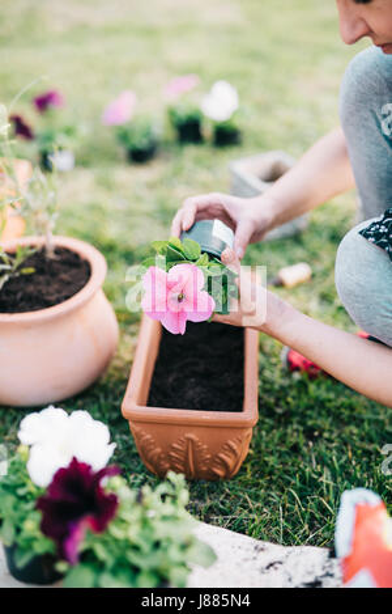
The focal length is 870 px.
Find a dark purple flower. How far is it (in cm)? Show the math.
Location: (76, 507)
Edge pixels: (59, 555), (92, 469)
Size in pixels = √((92 − 59)² + (555 − 469)²) = 92 px
Real size ≈ 8.8 cm
Distance = focal length × real size ÷ size in pixels = 870 × 8.8 ÷ 92 = 83.2 cm
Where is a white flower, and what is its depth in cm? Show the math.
Location: (63, 441)
Edge pixels: (24, 444), (109, 439)
Size in pixels = √((109 − 24)² + (444 − 439)²) = 85 px
Real size ≈ 8.7 cm
Distance = focal length × real size ÷ size in pixels = 870 × 8.7 ÷ 85 = 89.0 cm
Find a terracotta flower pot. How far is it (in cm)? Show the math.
Location: (184, 426)
Edge pixels: (132, 367), (241, 465)
Size in pixels = √((241 − 132)² + (465 − 367)²) = 147 px
Real size ≈ 17.8 cm
Distance = focal length × real size ÷ size in pixels = 870 × 17.8 ÷ 147 = 105.3 cm
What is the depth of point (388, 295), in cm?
99.7
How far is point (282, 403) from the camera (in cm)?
122.2
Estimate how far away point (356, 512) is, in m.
0.87
